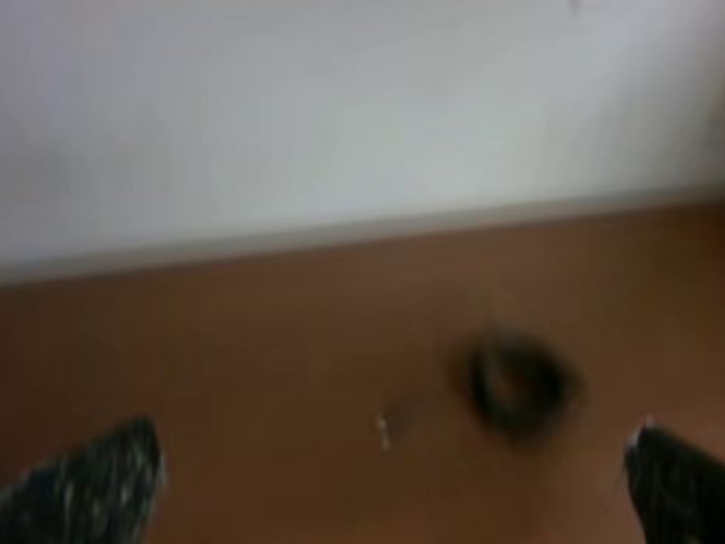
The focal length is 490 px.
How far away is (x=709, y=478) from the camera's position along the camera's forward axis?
0.070m

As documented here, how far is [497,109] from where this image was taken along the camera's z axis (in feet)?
2.251

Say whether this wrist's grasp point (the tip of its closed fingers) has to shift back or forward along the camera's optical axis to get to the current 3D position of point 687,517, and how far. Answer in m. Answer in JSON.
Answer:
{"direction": "back", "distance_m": 0.019}

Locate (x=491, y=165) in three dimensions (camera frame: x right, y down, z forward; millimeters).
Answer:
(200, -164, 743)

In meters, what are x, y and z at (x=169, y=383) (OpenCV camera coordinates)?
(-0.196, 0.114, 0.522)

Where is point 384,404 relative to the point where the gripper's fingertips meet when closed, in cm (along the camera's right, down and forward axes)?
(1.6, 10.3, 41.2)

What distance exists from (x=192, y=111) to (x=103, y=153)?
11.3 cm

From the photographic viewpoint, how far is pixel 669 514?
80 mm

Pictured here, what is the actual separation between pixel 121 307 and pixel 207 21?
13.27 inches

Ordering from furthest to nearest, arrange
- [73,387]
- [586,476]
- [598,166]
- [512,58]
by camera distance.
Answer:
[598,166] > [512,58] > [73,387] > [586,476]

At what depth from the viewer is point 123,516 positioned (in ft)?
0.281

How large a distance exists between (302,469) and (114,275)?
1.207 ft

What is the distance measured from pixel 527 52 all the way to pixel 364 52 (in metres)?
0.228

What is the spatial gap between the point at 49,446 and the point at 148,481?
0.459m

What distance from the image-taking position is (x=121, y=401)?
504 millimetres

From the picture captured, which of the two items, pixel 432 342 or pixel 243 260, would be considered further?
pixel 243 260

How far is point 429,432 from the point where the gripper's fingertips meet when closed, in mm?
410

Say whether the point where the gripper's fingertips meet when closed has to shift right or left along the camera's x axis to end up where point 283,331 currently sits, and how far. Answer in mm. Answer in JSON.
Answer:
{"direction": "left", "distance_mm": 98}

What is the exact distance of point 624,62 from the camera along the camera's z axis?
27.08 inches

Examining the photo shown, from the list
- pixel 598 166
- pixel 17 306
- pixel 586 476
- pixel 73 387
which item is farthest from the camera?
pixel 598 166

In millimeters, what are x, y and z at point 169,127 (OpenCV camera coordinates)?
(-223, -168, 592)

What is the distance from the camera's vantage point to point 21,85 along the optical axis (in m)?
0.528

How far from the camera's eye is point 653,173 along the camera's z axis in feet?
2.745

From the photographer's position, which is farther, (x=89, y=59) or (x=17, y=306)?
(x=17, y=306)

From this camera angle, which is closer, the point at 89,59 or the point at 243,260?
the point at 89,59

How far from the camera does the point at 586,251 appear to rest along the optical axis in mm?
724

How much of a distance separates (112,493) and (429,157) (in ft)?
2.204
